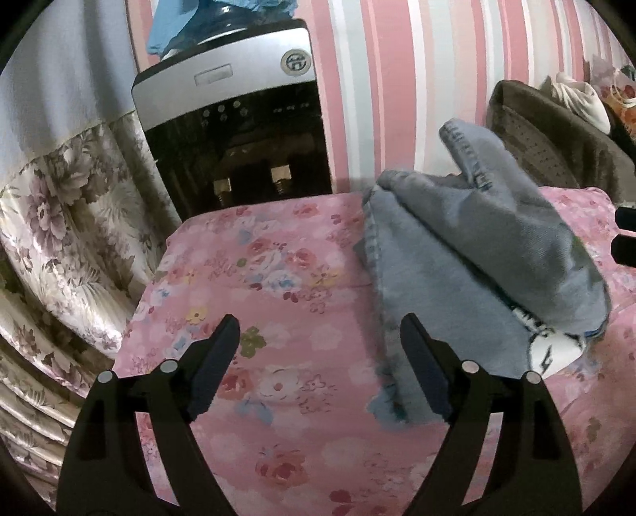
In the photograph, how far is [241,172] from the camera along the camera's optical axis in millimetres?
492

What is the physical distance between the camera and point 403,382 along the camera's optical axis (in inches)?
5.67

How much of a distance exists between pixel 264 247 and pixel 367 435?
0.23 metres

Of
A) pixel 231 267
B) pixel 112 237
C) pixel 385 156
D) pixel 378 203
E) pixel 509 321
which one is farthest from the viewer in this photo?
pixel 385 156

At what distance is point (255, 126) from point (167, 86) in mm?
193

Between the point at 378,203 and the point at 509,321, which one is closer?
the point at 509,321

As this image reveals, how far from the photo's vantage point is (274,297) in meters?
0.24

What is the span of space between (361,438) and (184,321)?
20.1cm

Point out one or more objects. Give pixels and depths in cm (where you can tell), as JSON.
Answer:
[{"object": "floral curtain", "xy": [59, 222]}, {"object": "pink striped wall", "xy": [397, 79], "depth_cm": 57.4}, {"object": "blue cloth", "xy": [179, 24]}, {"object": "pink floral bed cover", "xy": [270, 286], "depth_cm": 24.6}, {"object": "brown padded cushion", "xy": [557, 139]}, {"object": "water dispenser", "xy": [235, 131]}]

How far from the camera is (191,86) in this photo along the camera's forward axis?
1.020 feet

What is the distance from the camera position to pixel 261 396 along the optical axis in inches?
6.42

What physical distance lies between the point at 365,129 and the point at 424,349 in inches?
29.78

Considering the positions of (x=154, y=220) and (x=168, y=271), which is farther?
(x=154, y=220)

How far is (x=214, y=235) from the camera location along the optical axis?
1.076ft

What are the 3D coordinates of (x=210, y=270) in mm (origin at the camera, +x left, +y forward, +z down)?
(129, 277, 20)

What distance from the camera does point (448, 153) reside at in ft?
2.43

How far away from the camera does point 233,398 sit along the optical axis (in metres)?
0.16

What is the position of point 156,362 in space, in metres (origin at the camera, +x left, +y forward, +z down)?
(0.162, 0.189, 0.108)
